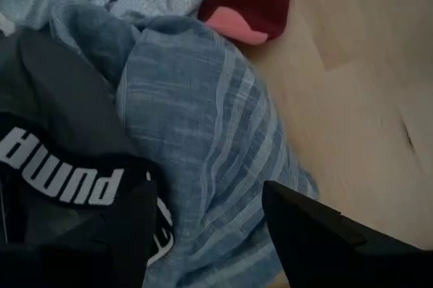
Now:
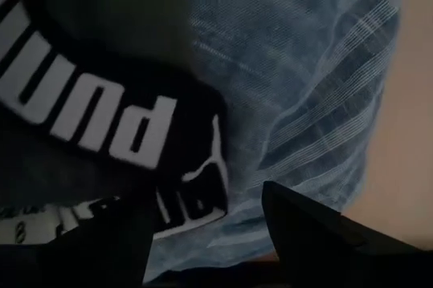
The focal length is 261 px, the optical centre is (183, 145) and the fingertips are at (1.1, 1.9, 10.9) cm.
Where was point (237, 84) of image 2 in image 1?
[165, 153]
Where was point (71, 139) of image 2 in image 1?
[70, 200]
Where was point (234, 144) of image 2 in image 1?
[174, 189]
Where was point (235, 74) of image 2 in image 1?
[163, 147]
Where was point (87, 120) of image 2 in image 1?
[78, 190]
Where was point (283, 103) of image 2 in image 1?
[196, 155]
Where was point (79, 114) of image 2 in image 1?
[75, 187]
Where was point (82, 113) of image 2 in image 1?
[76, 187]
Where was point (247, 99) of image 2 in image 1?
[172, 159]
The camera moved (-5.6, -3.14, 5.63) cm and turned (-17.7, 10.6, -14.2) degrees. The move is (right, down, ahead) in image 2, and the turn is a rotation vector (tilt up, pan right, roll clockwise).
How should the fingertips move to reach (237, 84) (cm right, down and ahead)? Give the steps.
In image 1: (165, 153)
Lens distortion: small
Corrected for the turn = (165, 153) rotated by (17.7, -10.6, 14.2) degrees = (123, 59)
Shift in x = 123 - 237 = -114 px
Pixels from centre = 123 - 183 = -60 px
Depth = (focal length · move right - pixels from centre · move ahead) / shift = (261 · (-5.6) - (-60) · 5.63) / (-114) = (-1461.6 - (-337.8)) / (-114) = -1123.8 / (-114) = 9.9 cm
Right of the camera = (x - centre x) · depth / focal length = (237 - 183) · 9.9 / 261 = 2.0 cm
Down from the camera = (y - centre y) · depth / focal length = (84 - 145) · 9.9 / 261 = -2.3 cm
From the fingertips = (right, down, depth) - fingertips = (2.0, -2.3, 9.9) - (1.1, 1.9, 10.9) = (0.9, -4.2, -1.0) cm
Between the fingers? no
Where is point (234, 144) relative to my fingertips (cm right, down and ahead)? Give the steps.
In image 1: (174, 189)
Lens distortion: small
Corrected for the turn = (174, 189) rotated by (17.7, -10.6, 14.2) degrees = (124, 99)
Shift in x = 124 - 234 = -110 px
Pixels from centre = 124 - 183 = -59 px
Depth = (focal length · move right - pixels from centre · move ahead) / shift = (261 · (-5.6) - (-59) · 5.63) / (-110) = (-1461.6 - (-332.17)) / (-110) = -1129.43 / (-110) = 10.3 cm
Right of the camera = (x - centre x) · depth / focal length = (234 - 183) · 10.3 / 261 = 2.0 cm
Down from the camera = (y - centre y) · depth / focal length = (144 - 145) · 10.3 / 261 = 0.0 cm
From the fingertips = (right, down, depth) - fingertips = (2.0, 0.0, 10.3) - (1.1, 1.9, 10.9) = (0.9, -1.9, -0.6) cm
Between the fingers? no
